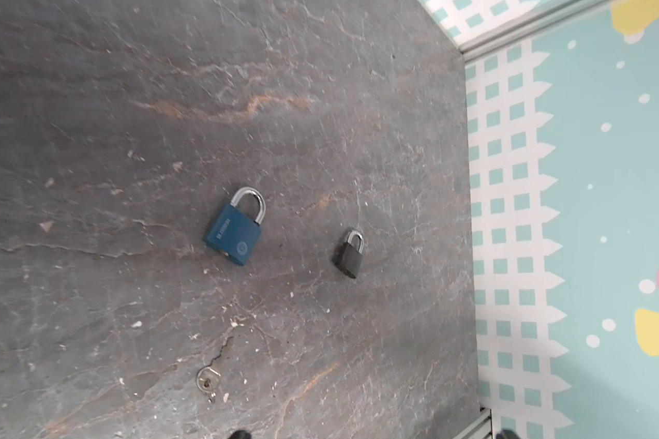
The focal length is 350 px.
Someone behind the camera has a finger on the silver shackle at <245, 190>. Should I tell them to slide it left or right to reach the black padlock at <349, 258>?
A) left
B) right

B

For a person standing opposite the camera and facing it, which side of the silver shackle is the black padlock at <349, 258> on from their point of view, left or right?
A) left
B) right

A

